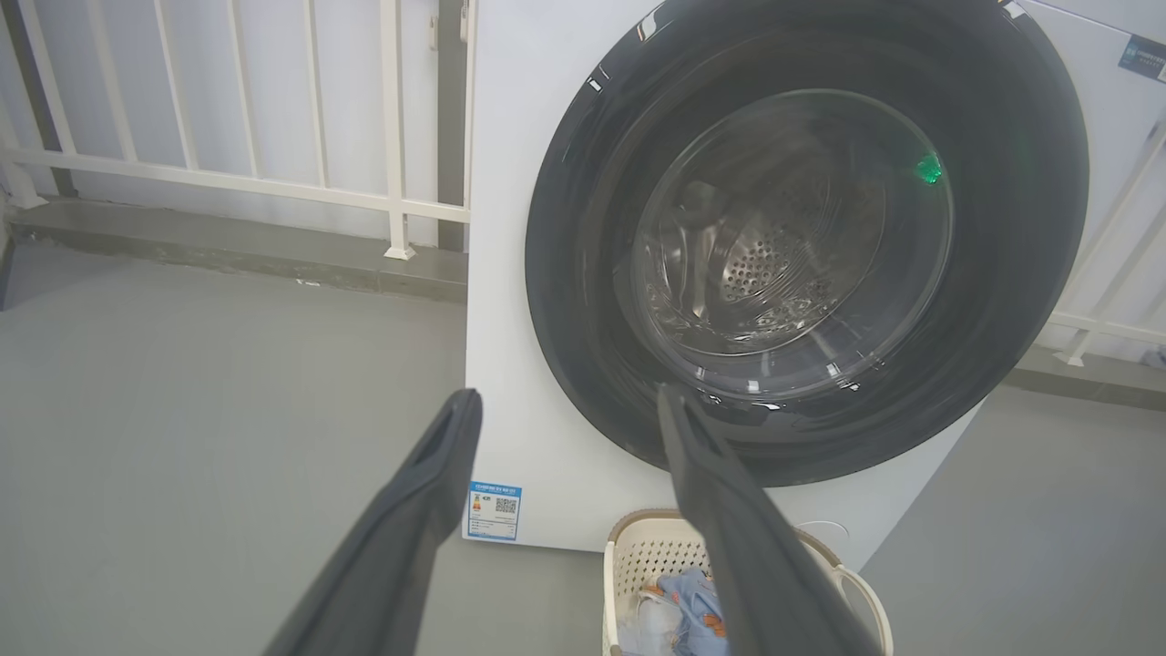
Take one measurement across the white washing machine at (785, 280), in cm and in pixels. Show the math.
Real size ≈ 51.4 cm
Opposite edges: (469, 272), (1060, 288)
Size in the image = √((1060 − 469)² + (288 − 272)²) = 591 px
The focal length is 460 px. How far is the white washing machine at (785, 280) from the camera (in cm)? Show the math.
Depth = focal length × real size ÷ size in the image = 460 × 51.4 ÷ 591 = 40.0 cm
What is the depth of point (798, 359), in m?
0.495
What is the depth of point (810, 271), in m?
0.459
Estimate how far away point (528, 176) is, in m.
0.375
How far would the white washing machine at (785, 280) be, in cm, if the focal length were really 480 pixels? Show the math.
Depth = focal length × real size ÷ size in the image = 480 × 51.4 ÷ 591 = 41.7 cm
